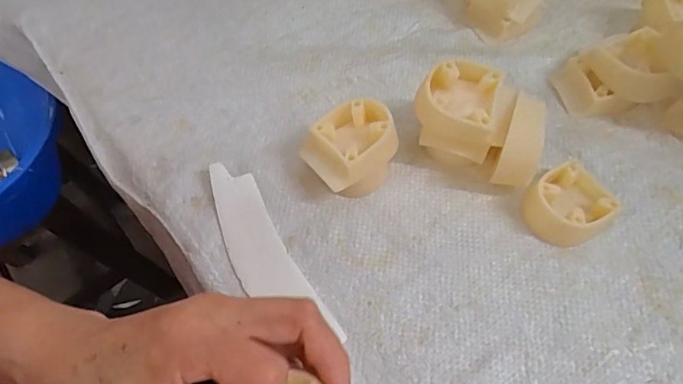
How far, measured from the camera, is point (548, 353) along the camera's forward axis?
0.875 feet

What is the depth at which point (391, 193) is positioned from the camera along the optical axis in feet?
1.059

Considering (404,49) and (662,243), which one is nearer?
(662,243)

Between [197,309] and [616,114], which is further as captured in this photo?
[616,114]

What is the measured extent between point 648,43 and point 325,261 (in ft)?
0.948

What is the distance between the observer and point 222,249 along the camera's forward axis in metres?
0.303

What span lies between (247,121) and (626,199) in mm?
275

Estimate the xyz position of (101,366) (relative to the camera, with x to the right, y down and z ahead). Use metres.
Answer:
(-0.093, 0.068, 0.181)

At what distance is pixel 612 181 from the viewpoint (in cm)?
32.5

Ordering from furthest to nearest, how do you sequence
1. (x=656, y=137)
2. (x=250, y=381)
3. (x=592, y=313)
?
(x=656, y=137), (x=592, y=313), (x=250, y=381)

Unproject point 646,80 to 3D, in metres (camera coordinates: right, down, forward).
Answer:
(0.214, -0.078, 0.327)

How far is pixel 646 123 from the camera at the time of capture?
13.91 inches

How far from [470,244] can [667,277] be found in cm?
12.1

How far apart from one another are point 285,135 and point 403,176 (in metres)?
0.093

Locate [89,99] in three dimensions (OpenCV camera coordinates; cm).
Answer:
(-19.9, -7.3, 36.9)

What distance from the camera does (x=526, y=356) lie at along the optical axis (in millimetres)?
267

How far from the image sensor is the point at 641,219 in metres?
0.309

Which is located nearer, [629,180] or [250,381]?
[250,381]

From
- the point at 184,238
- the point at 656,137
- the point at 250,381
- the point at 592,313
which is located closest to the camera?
the point at 250,381

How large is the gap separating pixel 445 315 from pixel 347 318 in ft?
0.191

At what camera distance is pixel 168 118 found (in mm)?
356

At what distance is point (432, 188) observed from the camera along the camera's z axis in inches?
12.78

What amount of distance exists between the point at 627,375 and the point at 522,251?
8.7 cm
